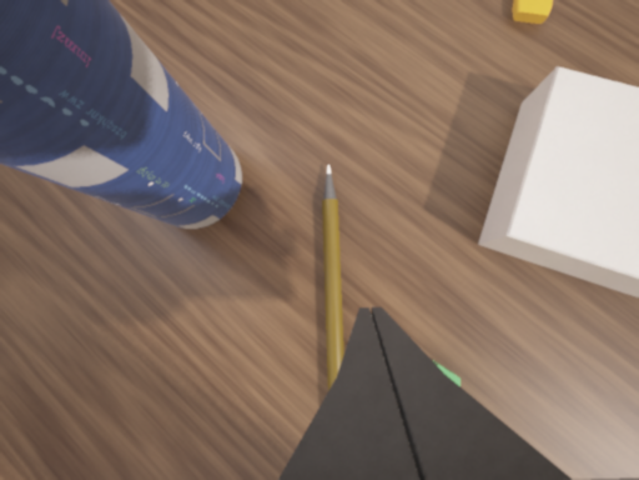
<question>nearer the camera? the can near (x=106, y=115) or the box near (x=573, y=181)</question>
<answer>the can</answer>
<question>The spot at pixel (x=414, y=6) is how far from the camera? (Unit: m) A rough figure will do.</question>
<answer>0.19 m</answer>
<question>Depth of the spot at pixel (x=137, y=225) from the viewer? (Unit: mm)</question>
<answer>182 mm</answer>
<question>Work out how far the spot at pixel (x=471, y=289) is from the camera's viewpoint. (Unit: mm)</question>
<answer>163 mm</answer>
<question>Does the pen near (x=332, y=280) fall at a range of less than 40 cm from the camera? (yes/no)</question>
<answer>yes</answer>
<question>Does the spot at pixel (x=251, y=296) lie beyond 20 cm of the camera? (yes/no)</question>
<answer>no</answer>
